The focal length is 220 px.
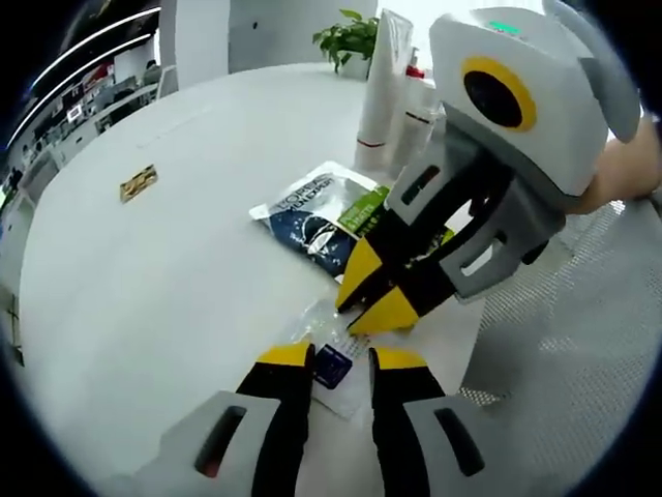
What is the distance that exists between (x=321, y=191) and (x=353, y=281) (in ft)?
0.38

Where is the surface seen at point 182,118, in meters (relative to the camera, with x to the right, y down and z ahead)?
(-0.351, -0.296, 0.344)

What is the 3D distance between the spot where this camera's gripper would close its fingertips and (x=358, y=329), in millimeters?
16

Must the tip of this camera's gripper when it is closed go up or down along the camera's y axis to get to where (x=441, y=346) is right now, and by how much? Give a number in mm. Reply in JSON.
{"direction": "down", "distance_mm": 20}

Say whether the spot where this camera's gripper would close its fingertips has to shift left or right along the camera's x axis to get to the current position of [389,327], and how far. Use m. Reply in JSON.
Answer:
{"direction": "right", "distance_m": 0.031}

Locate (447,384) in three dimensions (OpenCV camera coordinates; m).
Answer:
(0.077, 0.094, 0.115)

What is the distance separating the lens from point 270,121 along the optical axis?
32.0 cm

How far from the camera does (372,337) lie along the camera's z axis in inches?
5.27

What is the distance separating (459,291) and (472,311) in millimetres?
92

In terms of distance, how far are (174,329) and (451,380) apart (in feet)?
0.65

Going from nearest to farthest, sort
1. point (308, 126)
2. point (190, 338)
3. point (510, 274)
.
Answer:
point (510, 274)
point (190, 338)
point (308, 126)

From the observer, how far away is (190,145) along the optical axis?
0.26 m

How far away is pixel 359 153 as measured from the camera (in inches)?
9.31

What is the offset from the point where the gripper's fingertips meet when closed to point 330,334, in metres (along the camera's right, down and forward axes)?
(-0.001, 0.005, 0.008)

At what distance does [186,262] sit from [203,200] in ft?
0.25

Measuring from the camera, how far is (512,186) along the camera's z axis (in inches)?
2.83

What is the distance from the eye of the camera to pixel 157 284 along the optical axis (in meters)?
0.13

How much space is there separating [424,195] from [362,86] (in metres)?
0.74

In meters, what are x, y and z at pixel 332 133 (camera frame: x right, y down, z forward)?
(-0.005, -0.178, 0.307)

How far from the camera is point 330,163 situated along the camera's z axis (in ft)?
0.80

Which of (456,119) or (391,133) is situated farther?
(391,133)

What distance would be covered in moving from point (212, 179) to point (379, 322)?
0.22 meters

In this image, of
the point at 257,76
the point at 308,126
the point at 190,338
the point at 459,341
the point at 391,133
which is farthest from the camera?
the point at 257,76

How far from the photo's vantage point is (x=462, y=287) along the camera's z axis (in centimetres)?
8.6

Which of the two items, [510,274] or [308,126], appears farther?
[308,126]

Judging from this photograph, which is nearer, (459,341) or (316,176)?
(459,341)

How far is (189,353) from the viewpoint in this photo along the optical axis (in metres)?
0.11
